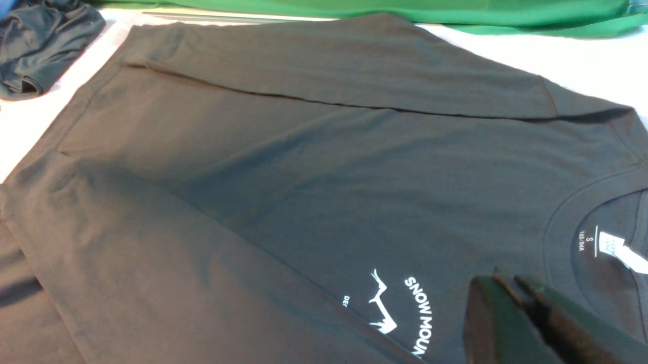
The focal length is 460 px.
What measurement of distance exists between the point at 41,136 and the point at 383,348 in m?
0.512

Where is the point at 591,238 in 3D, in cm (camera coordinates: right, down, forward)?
(21.9, 4.1, 39.2)

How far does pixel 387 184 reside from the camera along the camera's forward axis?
0.460 metres

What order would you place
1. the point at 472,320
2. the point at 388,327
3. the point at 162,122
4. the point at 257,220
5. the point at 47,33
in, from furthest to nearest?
the point at 47,33 > the point at 162,122 > the point at 257,220 > the point at 388,327 > the point at 472,320

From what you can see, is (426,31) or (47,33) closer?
(426,31)

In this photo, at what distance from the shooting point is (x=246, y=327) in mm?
394

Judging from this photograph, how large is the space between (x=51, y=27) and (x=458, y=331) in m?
0.733

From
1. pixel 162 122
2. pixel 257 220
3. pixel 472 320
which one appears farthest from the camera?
pixel 162 122

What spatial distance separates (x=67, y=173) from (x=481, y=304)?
0.567m

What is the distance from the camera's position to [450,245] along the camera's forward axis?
410 mm

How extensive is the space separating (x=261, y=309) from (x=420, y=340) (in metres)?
0.138

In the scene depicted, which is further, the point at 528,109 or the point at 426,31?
the point at 426,31

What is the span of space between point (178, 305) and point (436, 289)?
22.9cm

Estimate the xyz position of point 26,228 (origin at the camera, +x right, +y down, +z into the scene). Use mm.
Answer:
(-334, 42, 503)

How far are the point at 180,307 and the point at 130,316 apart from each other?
47 millimetres

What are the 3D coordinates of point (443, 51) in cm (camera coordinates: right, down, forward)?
(13.6, -17.1, 56.7)

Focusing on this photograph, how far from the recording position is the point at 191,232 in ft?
1.518

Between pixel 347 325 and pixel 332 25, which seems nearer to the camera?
pixel 347 325

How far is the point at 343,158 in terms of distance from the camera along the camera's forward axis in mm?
488

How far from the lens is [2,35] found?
68.4 centimetres

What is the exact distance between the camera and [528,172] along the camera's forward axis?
443 mm

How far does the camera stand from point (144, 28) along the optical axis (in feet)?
2.335

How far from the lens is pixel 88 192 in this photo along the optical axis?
1.694ft
